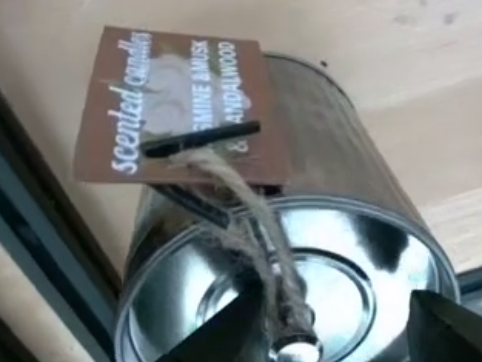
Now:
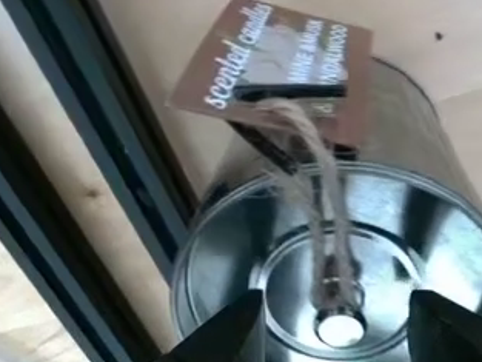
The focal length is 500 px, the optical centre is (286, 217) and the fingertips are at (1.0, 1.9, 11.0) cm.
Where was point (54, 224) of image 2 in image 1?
out of view
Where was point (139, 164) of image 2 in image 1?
[18, 199]
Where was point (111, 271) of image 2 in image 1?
out of view
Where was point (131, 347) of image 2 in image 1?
out of view
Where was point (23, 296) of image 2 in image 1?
out of view
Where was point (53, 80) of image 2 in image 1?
out of view
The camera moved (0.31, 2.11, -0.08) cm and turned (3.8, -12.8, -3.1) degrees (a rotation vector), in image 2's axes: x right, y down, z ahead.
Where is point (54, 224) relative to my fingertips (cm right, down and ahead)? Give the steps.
Match in image 1: out of view, so can't triangulate
Depth ~ 20.6 cm
Right of the camera = (x - centre x) * depth / focal length = (54 - 286) * 20.6 / 500 = -9.6 cm
Down from the camera = (y - centre y) * depth / focal length = (224 - 217) * 20.6 / 500 = 0.3 cm
Offset = (right, down, depth) - fingertips = (-9.6, 0.3, 20.6) - (1.0, 1.9, 11.0) = (-10.6, -1.6, 9.6) cm
Between the fingers? no
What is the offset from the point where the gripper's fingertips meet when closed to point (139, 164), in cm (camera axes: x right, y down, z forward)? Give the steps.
Match in image 1: (18, 199)
Lens distortion: small
Corrected for the turn = (18, 199) rotated by (-3.8, 12.8, 3.1) degrees = (149, 222)
Disparity in y = 222 - 164 = 58 px
Pixels from centre = 222 - 217 = 5 px
Depth = (focal length * move down - pixels from centre * move ahead) / disparity = (500 * 2.11 - 5 * (-0.08)) / 58 = (1055 - (-0.4)) / 58 = 1055.4 / 58 = 18.2 cm
Right of the camera = (x - centre x) * depth / focal length = (139 - 286) * 18.2 / 500 = -5.4 cm
Down from the camera = (y - centre y) * depth / focal length = (164 - 217) * 18.2 / 500 = -1.9 cm
Offset = (right, down, depth) - fingertips = (-5.4, -1.9, 18.2) - (1.0, 1.9, 11.0) = (-6.4, -3.8, 7.2) cm
Between the fingers? no
